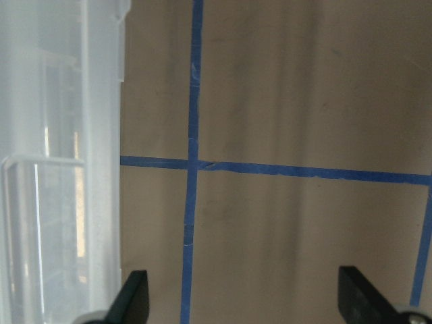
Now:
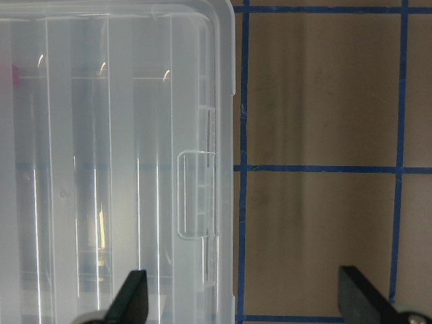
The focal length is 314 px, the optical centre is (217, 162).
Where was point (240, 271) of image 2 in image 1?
[184, 314]
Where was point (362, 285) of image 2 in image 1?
on the gripper
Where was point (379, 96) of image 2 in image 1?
[416, 59]
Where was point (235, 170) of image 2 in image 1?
[179, 167]
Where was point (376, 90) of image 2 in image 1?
[413, 49]
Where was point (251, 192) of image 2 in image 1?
[203, 201]
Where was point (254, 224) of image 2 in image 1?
[207, 249]
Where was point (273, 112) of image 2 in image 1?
[242, 79]
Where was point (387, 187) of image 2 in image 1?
[413, 206]
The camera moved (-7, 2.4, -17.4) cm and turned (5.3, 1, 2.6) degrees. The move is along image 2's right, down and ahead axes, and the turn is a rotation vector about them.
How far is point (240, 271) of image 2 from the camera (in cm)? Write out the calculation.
In image 1: (184, 314)
Lens distortion: small
Corrected for the turn = (184, 314) rotated by (-5.3, -1, -2.6) degrees = (185, 354)
Disparity in y = 354 - 271 = 83 px
Pixels from centre = 354 - 162 = 192 px
Depth = (focal length × move down - pixels from centre × move ahead) / disparity = (314 × 2.4 - 192 × (-17.4)) / 83 = (753.6 - (-3340.8)) / 83 = 4094.4 / 83 = 49.3 cm
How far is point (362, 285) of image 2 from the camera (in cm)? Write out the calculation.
In image 1: it moves with the camera, so can't triangulate
Depth by eye ≈ 12.5 cm
